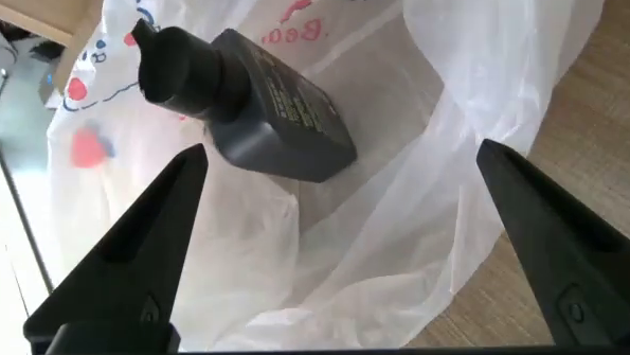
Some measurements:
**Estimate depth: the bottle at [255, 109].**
~15.1 centimeters.

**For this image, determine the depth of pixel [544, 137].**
~17.9 centimeters.

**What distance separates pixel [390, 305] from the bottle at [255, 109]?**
~10.4 centimeters.

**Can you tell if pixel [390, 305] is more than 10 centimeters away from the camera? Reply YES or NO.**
YES.

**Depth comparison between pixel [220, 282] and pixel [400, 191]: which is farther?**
Pixel [220, 282].

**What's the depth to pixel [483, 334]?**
~18.0 centimeters.

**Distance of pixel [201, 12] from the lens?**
~15.9 centimeters.

